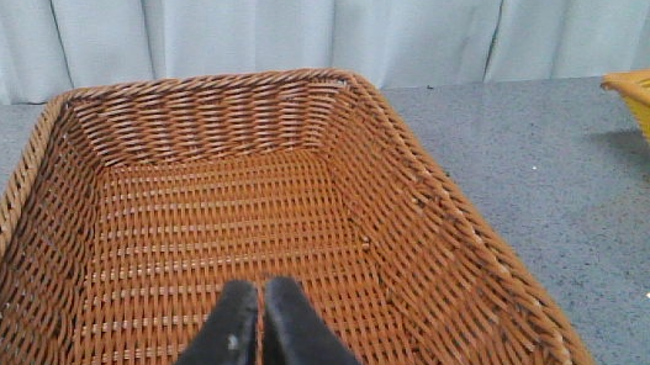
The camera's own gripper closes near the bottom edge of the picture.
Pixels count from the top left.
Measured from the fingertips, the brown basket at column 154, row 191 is 0.328 m away.
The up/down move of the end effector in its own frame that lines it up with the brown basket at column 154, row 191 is 0.089 m down.
